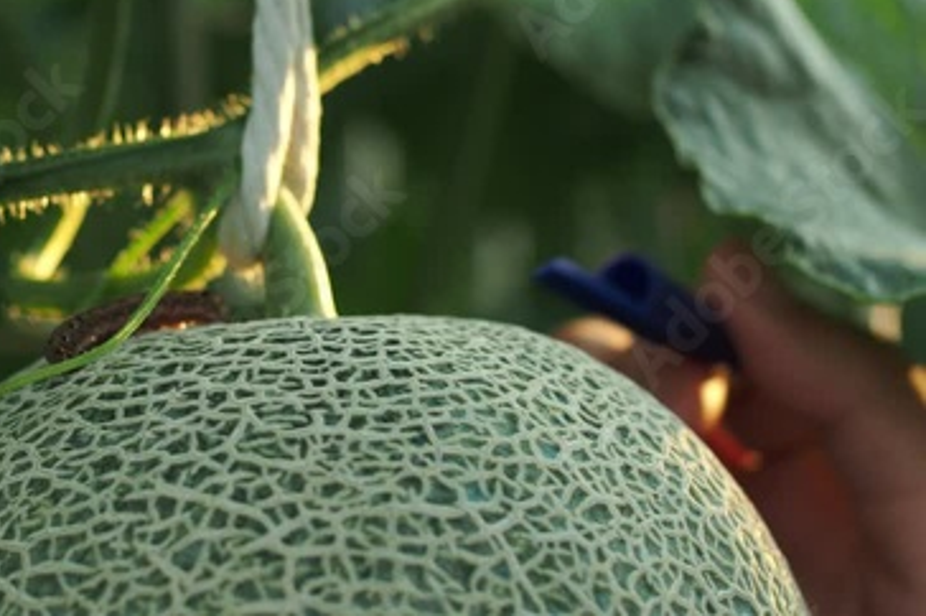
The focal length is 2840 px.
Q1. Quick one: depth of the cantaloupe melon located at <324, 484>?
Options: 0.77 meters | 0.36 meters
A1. 0.36 meters

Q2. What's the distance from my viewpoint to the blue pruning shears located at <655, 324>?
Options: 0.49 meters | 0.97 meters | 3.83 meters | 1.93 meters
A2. 0.49 meters

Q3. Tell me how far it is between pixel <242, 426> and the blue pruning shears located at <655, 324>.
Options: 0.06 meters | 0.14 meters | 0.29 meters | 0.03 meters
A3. 0.14 meters

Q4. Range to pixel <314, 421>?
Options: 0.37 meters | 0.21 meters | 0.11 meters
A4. 0.37 meters

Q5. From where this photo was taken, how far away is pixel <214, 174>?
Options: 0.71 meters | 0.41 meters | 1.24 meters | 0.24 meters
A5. 0.41 meters

